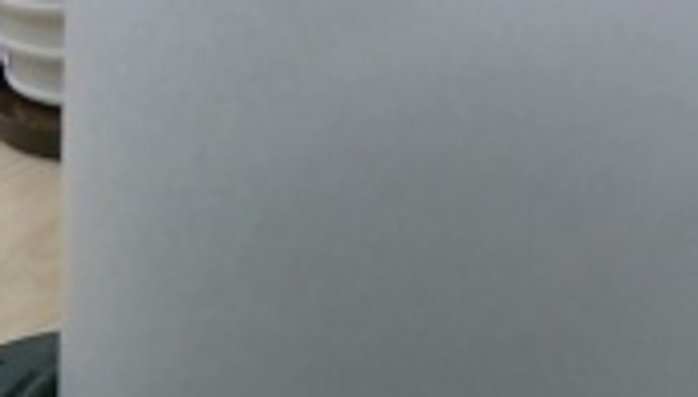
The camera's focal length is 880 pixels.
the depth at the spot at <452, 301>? 51 millimeters
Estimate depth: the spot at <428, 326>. 51 millimeters
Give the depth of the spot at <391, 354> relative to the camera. 52 millimeters
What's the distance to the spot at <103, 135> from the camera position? 62 millimeters
